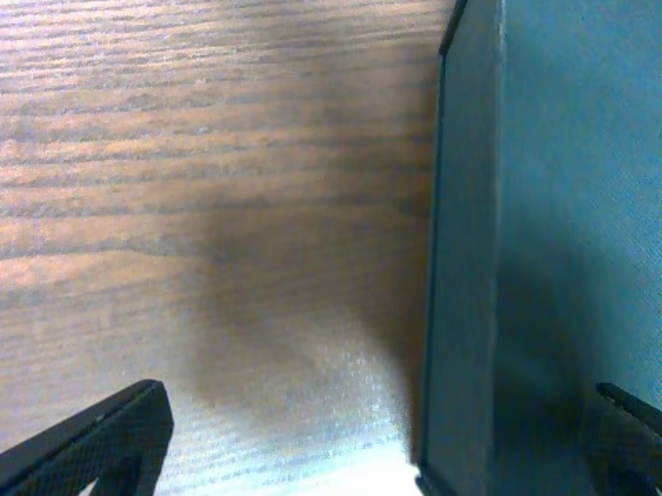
Prompt: What depth would a depth sensor at the camera report for pixel (381, 338), in inches?
Response: The depth is 7.1 inches.

Prompt: Please determine whether pixel (75, 462) is closer to the camera than pixel (648, 152).
Response: Yes

Prompt: pixel (621, 236) further from lens than pixel (133, 368)
Response: No

Prompt: If I'm looking through this camera, how far away is pixel (379, 160), in inches?
Response: It's roughly 7.6 inches from the lens.

Prompt: How much distance separates the camera from pixel (131, 335), in inches?
Response: That's 7.1 inches.

Prompt: How far does pixel (381, 338) sit from pixel (133, 368), in inches?
Response: I'd say 3.8 inches.

Prompt: Please compute the straight-line distance between pixel (648, 152) and pixel (131, 335). [inches]
Response: About 7.2 inches, straight-line.

